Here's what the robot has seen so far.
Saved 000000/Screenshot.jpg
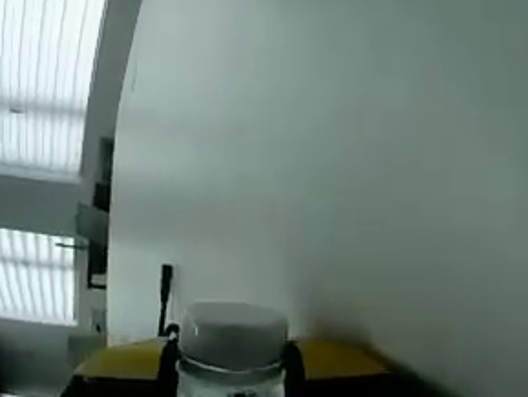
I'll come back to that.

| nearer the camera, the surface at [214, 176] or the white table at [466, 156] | white table at [466, 156] |
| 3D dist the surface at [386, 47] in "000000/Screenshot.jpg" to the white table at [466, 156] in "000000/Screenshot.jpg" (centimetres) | 4 |
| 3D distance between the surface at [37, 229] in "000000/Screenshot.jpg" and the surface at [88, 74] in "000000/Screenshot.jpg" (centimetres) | 167 |
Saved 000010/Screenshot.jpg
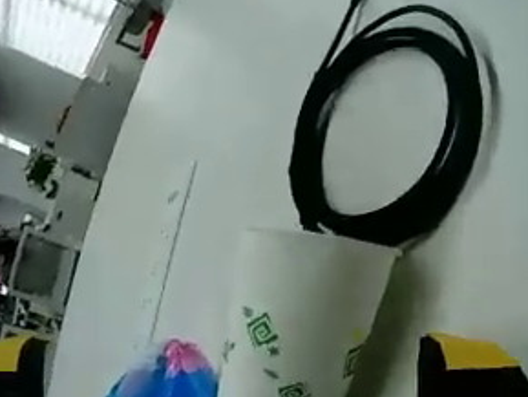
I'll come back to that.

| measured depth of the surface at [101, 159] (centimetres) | 208 |
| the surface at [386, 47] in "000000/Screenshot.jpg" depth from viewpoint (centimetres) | 10 |
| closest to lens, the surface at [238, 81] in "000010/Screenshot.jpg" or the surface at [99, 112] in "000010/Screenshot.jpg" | surface at [238, 81] in "000010/Screenshot.jpg" |
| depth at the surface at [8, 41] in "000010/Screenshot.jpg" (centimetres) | 370 |
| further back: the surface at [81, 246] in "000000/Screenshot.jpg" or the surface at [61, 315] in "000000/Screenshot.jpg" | surface at [61, 315] in "000000/Screenshot.jpg" |
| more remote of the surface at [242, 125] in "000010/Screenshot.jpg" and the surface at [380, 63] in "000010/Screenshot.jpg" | surface at [242, 125] in "000010/Screenshot.jpg" |
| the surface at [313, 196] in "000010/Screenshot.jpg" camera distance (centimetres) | 22 |
